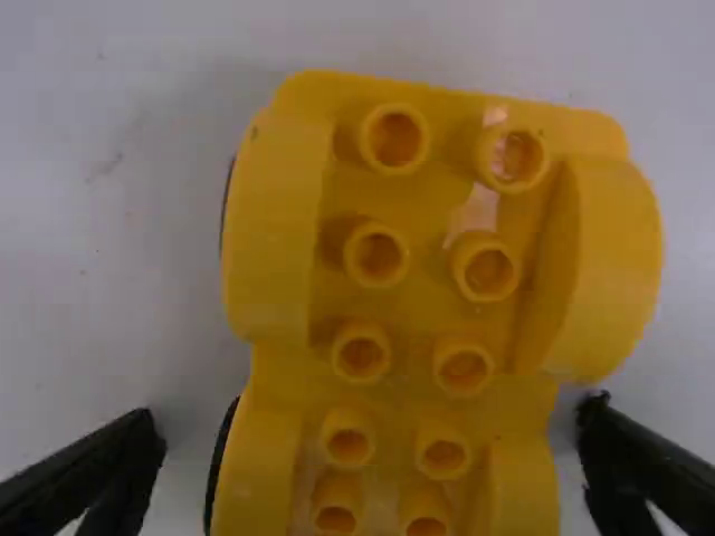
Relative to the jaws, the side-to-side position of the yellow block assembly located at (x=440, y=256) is 1.0 cm to the right.
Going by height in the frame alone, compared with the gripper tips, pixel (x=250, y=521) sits lower.
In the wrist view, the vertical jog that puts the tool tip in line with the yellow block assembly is 4.7 cm up.
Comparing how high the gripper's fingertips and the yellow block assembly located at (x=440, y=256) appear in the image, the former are lower.
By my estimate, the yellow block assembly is 6.3 cm from the camera.
